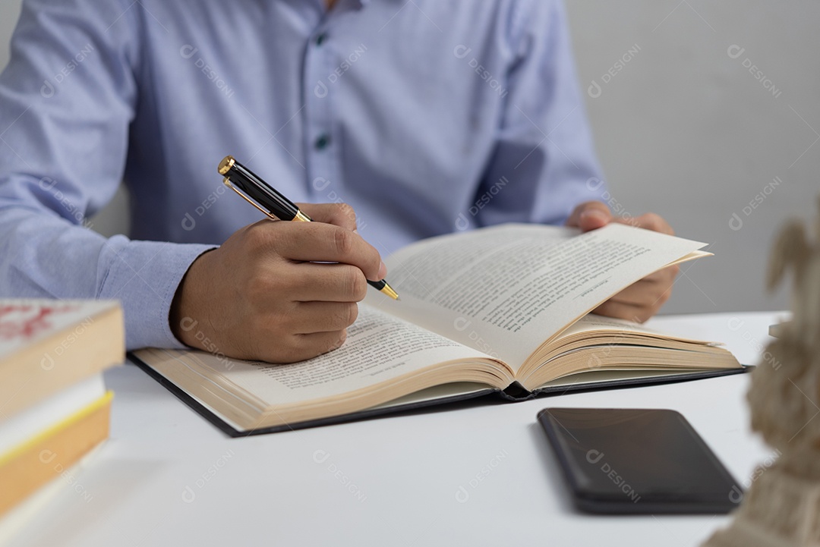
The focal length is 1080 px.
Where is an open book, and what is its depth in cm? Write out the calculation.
Location: (462, 331)
Opposite edges: (175, 392), (708, 253)
Apparent size = √((708 - 175)² + (392 - 253)²) = 551 px
Actual size ≈ 27.8 cm
Distance from the camera = focal length · actual size / apparent size = 1080 · 27.8 / 551 = 54.5 cm
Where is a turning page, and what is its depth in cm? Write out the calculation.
Location: (520, 280)
Opposite edges: (372, 305), (707, 253)
Apparent size = √((707 - 372)² + (305 - 253)²) = 339 px
Actual size ≈ 18.6 cm
Distance from the camera = focal length · actual size / apparent size = 1080 · 18.6 / 339 = 59.3 cm
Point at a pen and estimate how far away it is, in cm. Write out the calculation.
Location: (272, 202)
Opposite edges: (221, 162), (398, 298)
Apparent size = √((398 - 221)² + (298 - 162)²) = 223 px
Actual size ≈ 11.3 cm
Distance from the camera = focal length · actual size / apparent size = 1080 · 11.3 / 223 = 54.7 cm
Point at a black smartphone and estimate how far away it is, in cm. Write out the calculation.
Location: (638, 462)
Opposite edges: (538, 419), (741, 493)
Apparent size = √((741 - 538)² + (493 - 419)²) = 216 px
Actual size ≈ 8.7 cm
Distance from the camera = focal length · actual size / apparent size = 1080 · 8.7 / 216 = 43.5 cm
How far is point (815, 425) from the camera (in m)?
0.32
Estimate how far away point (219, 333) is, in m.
0.55
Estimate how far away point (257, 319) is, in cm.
53.4
